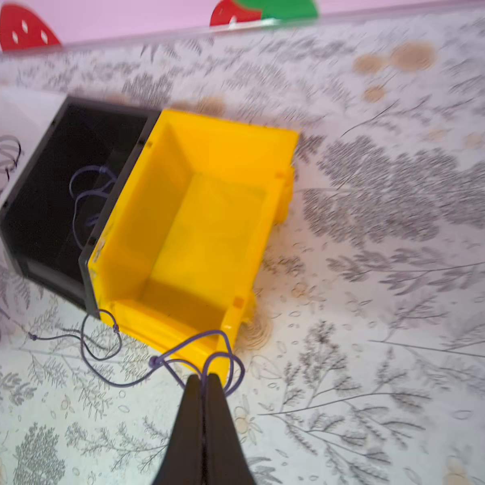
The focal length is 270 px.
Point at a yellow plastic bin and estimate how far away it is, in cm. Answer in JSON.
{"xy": [207, 190], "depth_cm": 29.1}
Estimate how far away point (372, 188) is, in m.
0.247
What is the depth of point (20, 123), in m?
0.355
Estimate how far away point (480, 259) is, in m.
0.208
